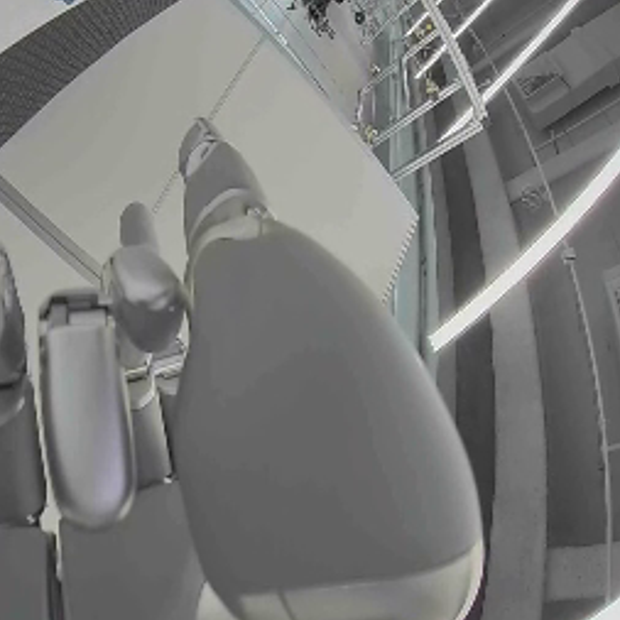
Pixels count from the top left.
Which sits further from the lens, the spot at pixel (501, 444) or the spot at pixel (310, 167)?
the spot at pixel (501, 444)

Which of the spot at pixel (363, 263) and the spot at pixel (199, 33) is at the greater distance from the camera?
the spot at pixel (363, 263)

What depth does the camera see the spot at pixel (302, 96) at (centimeters)? No need to be exact. Don't use digits.
one hundred sixteen centimetres

